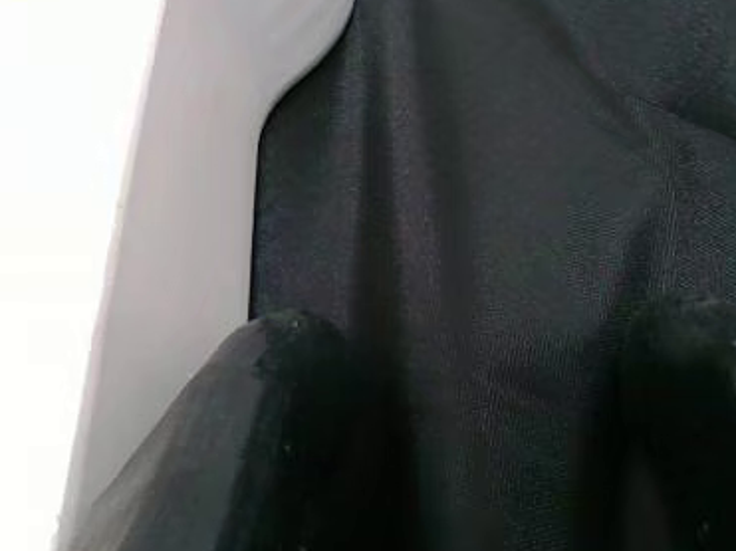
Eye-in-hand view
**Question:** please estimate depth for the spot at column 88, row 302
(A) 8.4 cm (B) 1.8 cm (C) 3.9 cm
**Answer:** A

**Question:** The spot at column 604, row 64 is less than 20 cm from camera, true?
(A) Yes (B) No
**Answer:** A

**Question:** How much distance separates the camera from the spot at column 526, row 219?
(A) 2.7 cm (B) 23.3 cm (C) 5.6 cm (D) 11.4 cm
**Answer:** D

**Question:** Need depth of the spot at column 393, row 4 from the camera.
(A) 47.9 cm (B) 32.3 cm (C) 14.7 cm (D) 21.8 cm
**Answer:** C

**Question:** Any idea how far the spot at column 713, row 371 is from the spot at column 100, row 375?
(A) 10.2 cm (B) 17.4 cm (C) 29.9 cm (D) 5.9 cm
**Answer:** D

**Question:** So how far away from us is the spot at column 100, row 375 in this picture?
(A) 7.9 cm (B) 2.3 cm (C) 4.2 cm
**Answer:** A

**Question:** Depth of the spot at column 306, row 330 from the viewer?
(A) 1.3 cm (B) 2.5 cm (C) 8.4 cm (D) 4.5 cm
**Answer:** C

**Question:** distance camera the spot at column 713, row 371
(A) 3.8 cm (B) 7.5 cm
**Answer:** B

